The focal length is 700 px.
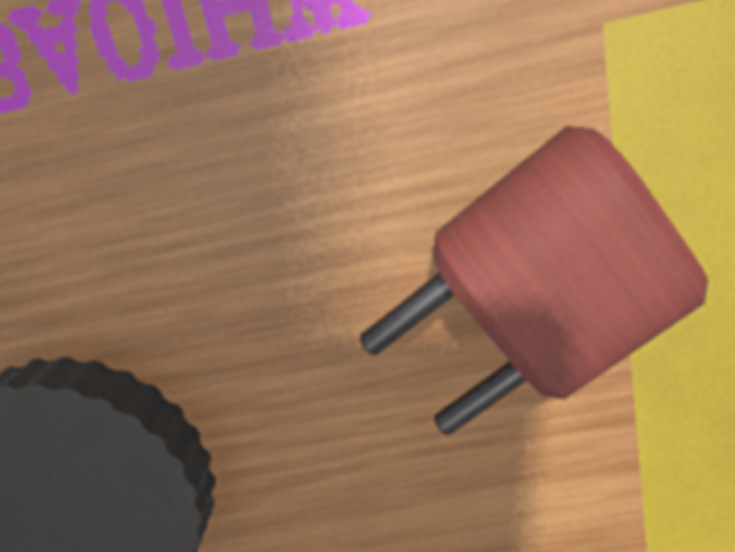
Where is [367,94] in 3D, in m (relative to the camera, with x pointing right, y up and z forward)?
(0.000, 0.027, 0.111)

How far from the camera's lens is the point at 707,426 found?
126mm

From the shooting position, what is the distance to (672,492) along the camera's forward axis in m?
0.130

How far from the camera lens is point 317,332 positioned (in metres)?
0.123

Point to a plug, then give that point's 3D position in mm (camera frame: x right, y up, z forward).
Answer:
(555, 273), at (25, 0, 95)

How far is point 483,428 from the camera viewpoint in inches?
5.02

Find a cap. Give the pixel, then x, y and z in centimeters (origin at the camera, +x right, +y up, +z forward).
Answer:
(68, 489), at (-5.3, -3.8, 12.1)

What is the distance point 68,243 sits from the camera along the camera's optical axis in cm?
12.0

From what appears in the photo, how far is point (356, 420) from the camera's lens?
0.128 metres

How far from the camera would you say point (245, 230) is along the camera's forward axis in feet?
0.387

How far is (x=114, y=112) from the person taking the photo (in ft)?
0.371

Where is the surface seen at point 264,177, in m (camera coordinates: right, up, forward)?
(-0.017, 0.016, 0.115)
